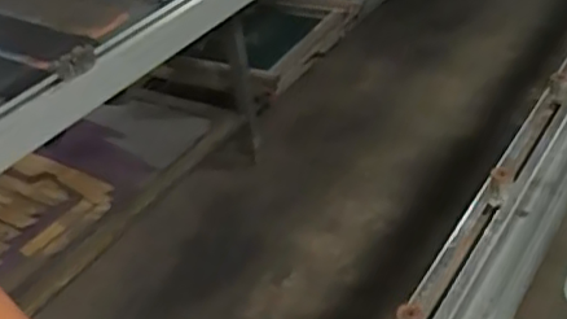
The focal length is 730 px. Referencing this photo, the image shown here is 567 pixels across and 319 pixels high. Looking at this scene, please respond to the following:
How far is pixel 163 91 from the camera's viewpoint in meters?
2.105

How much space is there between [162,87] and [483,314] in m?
1.539

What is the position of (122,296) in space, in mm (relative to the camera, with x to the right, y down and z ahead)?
(-383, 324, 1769)

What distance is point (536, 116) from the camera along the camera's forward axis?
0.979 metres

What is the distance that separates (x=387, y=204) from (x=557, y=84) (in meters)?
1.069

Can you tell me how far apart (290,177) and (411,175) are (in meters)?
0.349

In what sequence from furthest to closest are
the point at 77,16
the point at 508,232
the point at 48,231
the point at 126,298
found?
the point at 126,298 > the point at 48,231 > the point at 77,16 > the point at 508,232

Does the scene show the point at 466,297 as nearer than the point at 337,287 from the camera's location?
Yes

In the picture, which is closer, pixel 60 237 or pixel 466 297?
pixel 466 297

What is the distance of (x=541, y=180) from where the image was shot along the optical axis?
34.62 inches

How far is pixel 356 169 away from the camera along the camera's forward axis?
7.300 ft

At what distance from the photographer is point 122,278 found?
70.95 inches

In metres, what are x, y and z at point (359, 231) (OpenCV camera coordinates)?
(0.200, 0.189, 1.939)

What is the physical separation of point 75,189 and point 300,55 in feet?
2.363

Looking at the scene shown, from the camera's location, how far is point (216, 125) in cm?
194.7

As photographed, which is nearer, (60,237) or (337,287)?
(60,237)

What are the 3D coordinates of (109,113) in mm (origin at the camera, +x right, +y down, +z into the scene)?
(-447, -119, 1894)

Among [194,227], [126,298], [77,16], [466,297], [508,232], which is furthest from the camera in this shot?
[194,227]

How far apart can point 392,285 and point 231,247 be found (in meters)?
0.432

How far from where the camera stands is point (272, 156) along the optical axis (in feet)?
7.174

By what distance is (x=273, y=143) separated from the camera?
2.271 m

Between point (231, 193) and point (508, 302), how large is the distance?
4.474ft

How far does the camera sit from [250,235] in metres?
1.945
